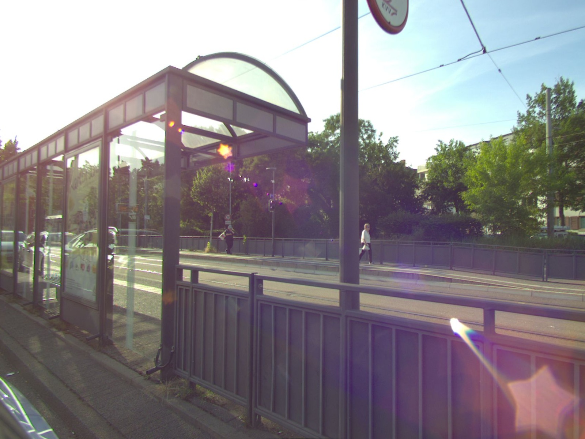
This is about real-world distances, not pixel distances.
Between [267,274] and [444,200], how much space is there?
21628 millimetres

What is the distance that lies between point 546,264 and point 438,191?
19289mm

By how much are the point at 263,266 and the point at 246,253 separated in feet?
17.3

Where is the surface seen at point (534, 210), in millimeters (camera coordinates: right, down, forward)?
(14778, -510, 21799)

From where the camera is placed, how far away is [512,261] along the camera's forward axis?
11.6 meters

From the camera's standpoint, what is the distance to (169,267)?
54.7ft

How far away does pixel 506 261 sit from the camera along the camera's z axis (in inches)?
461

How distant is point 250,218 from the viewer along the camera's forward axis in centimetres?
3164

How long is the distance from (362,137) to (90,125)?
3.68m

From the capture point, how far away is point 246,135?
17.0ft

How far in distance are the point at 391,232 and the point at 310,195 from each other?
7700 mm

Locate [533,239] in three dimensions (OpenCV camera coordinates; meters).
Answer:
(13.94, 1.10, 20.60)

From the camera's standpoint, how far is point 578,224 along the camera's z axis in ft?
140

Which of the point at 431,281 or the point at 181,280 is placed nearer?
the point at 431,281

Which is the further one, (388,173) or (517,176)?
(388,173)

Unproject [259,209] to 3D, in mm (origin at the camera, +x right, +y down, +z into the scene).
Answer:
(-2875, -899, 32164)

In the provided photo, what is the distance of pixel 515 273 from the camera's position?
1147 centimetres

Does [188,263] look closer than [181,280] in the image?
No

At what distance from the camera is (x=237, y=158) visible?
17.3ft

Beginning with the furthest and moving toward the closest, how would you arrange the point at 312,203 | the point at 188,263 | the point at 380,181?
the point at 380,181
the point at 312,203
the point at 188,263

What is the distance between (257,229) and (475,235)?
17.2 metres

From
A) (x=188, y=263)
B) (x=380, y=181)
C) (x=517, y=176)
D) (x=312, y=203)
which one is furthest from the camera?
(x=380, y=181)

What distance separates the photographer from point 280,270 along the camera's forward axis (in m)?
14.8
